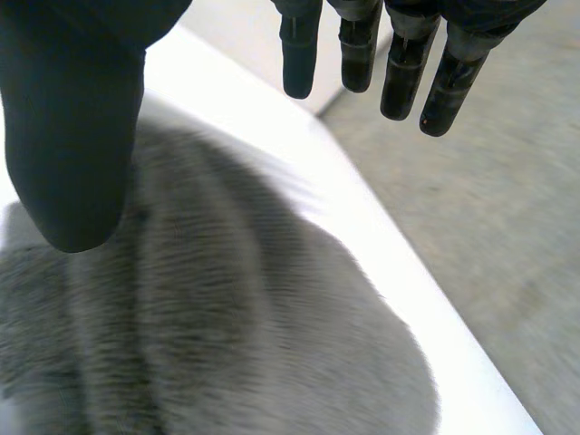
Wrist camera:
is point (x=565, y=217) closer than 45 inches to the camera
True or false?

true

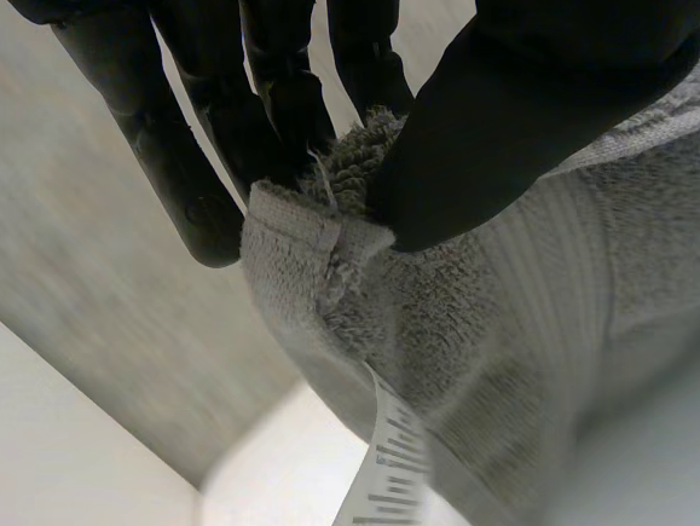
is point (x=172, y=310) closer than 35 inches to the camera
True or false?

true

